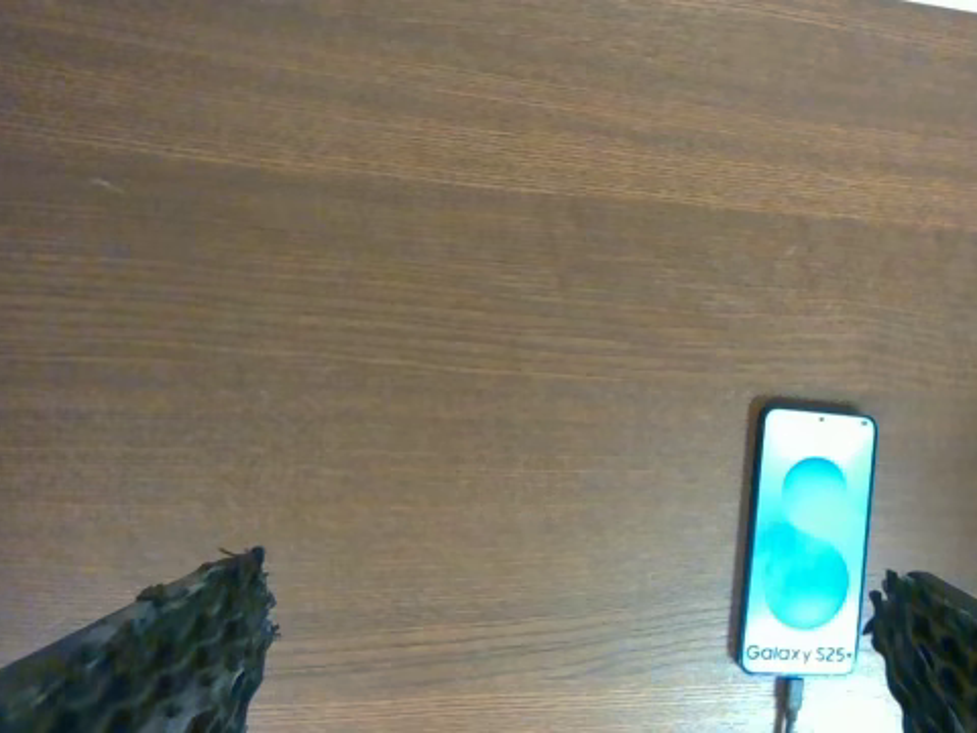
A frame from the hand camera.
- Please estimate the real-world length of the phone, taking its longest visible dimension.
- about 15.6 centimetres
